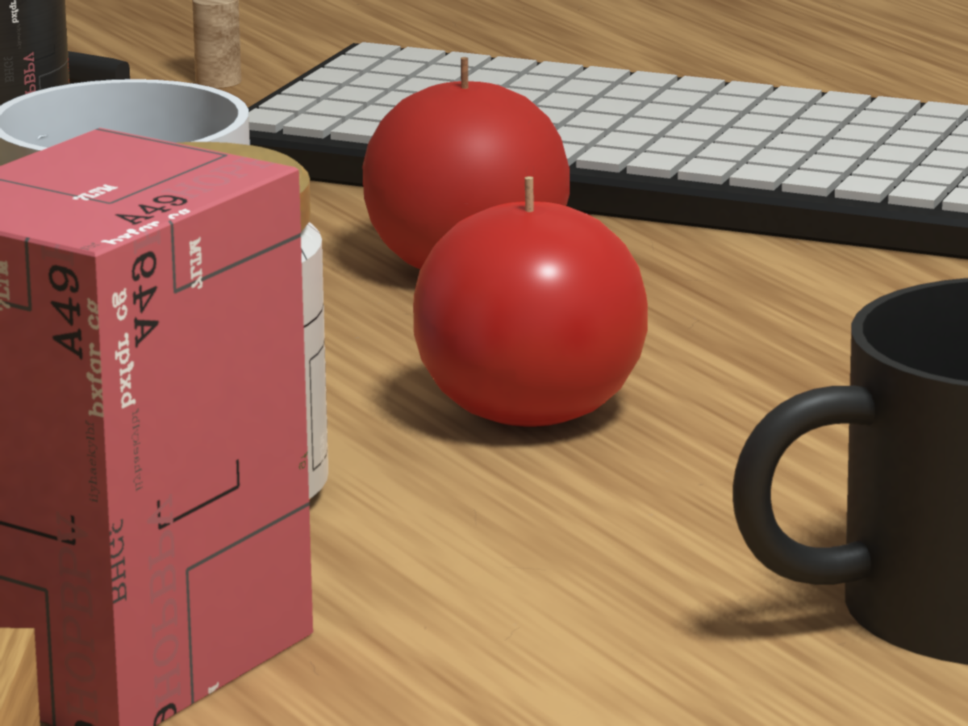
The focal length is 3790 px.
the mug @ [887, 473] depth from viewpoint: 97.4 cm
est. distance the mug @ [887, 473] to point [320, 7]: 65.9 cm
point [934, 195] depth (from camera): 128.5 cm
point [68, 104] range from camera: 116.2 cm
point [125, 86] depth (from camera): 116.6 cm
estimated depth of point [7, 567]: 94.0 cm
